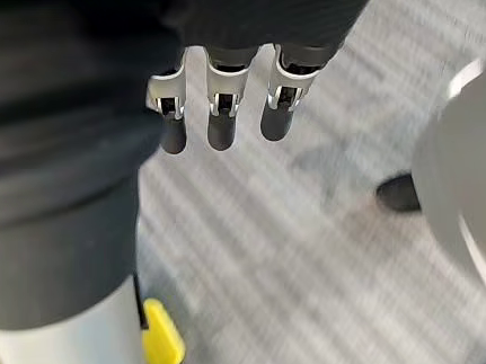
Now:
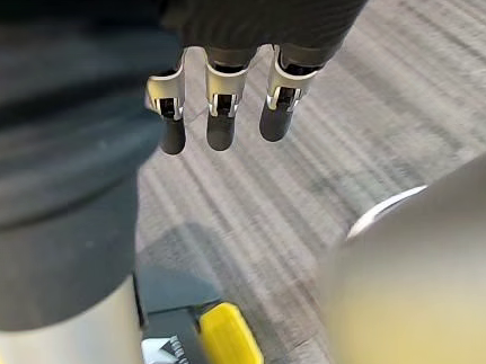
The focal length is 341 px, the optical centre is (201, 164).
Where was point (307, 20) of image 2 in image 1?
on the gripper
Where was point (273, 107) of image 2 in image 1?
on the gripper
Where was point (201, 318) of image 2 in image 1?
hidden
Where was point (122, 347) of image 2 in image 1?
on the gripper
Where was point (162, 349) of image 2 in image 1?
hidden
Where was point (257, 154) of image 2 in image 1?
[182, 167]
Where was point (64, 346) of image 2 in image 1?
on the gripper
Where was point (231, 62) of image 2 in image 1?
on the gripper
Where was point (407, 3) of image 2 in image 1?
hidden
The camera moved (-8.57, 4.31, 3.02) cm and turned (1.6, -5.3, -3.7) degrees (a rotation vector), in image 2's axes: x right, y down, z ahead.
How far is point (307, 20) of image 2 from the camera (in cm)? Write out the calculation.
Same point in image 1: it moves with the camera, so can't triangulate
Depth by eye ~ 7.8 cm
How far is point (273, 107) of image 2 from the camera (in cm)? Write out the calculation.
Same point in image 1: it moves with the camera, so can't triangulate
Depth by eye ~ 15.6 cm
